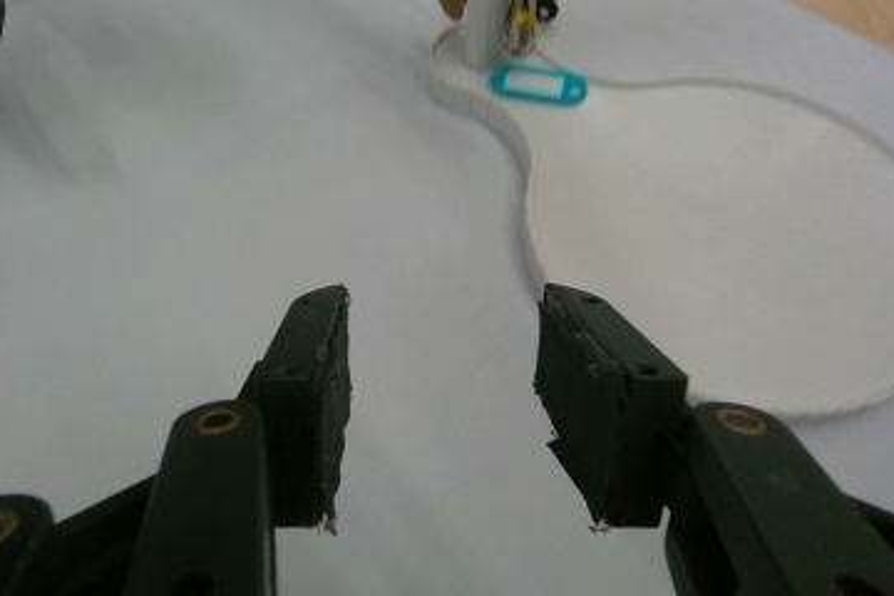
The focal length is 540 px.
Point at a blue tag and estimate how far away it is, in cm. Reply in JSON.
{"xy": [547, 85], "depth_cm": 27.0}
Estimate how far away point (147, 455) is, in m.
0.208
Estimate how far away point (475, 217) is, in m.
0.250
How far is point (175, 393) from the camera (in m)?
0.219
